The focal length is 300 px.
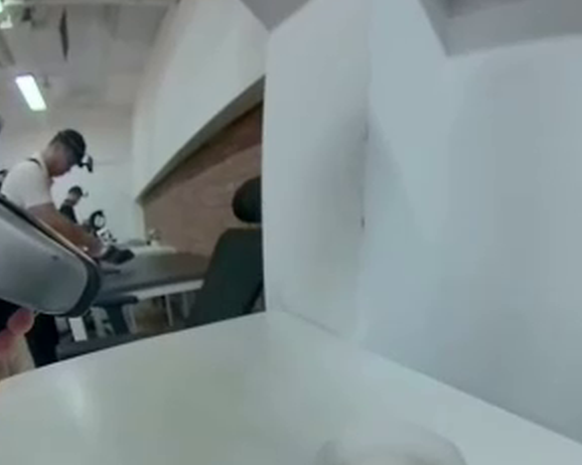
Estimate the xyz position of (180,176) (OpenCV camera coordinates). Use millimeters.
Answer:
(-837, -444, 2463)

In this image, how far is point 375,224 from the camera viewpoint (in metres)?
0.521

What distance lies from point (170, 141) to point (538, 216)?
7.337 feet

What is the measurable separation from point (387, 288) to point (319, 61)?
47.9 cm

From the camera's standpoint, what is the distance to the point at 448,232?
1.321ft

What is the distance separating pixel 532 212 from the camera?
0.303m

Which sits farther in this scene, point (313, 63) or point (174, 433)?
point (313, 63)

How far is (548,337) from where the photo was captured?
0.891 feet

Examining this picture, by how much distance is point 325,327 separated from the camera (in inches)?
24.38

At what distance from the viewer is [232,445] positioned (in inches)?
11.03

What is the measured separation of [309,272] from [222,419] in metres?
0.388

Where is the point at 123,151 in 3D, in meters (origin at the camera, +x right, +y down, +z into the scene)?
(-2.088, -1.078, 3.969)

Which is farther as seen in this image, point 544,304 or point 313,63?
point 313,63

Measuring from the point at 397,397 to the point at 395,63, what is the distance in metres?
0.515

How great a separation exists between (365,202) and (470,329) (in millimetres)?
265

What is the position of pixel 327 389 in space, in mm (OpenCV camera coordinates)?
(43, 212, 378)

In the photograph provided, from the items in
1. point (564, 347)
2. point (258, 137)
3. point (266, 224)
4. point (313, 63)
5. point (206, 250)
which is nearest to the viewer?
point (564, 347)

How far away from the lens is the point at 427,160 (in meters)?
0.431

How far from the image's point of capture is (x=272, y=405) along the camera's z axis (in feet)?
1.151

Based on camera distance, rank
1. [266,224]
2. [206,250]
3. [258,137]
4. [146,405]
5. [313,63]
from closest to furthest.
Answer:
[146,405]
[313,63]
[266,224]
[258,137]
[206,250]

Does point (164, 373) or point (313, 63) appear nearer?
point (164, 373)

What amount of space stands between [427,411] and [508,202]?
0.288m

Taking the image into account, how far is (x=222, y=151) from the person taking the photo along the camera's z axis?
67.69 inches
